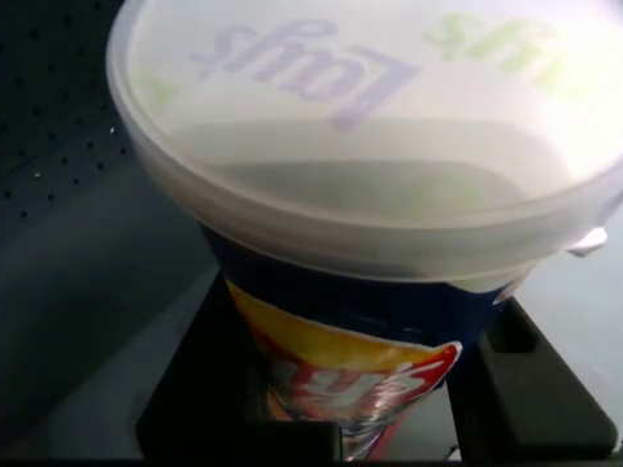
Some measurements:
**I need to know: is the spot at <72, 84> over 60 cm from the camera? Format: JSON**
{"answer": false}

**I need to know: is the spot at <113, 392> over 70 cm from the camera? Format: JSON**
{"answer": false}

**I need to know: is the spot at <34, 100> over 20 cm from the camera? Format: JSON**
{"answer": true}

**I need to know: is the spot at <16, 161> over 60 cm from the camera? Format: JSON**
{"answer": false}

